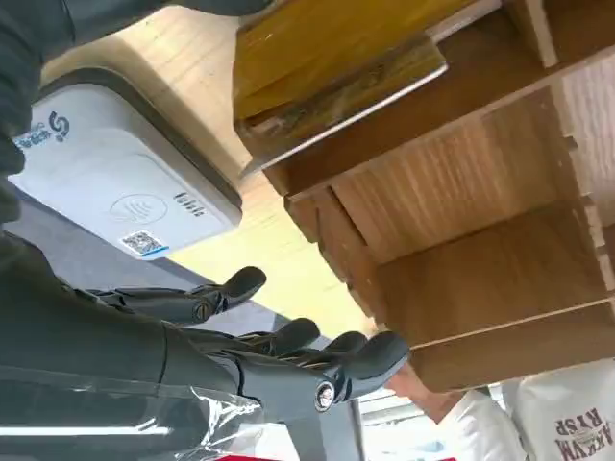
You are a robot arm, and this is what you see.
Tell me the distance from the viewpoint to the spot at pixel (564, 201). 19.4 centimeters
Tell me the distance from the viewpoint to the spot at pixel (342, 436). 137.6 centimeters
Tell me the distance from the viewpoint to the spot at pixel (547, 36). 11.6 centimeters
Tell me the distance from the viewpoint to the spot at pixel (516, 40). 13.8 centimeters
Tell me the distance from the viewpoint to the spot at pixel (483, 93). 13.4 centimeters
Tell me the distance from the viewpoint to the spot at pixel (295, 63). 15.0 centimeters
